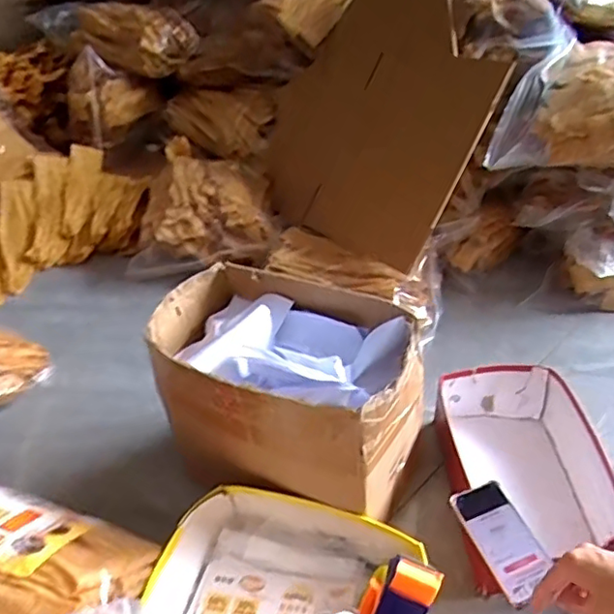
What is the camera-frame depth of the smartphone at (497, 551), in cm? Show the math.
Edges: (455, 494), (530, 599)
Actual size parallel to the image plane ~ 16.5 cm
Apparent size = sqrt((530 - 455)**2 + (599 - 494)**2) = 129 px
Focal length ~ 590 px
Depth = focal length * actual size / apparent size = 590 * 16.5 / 129 = 75.5 cm
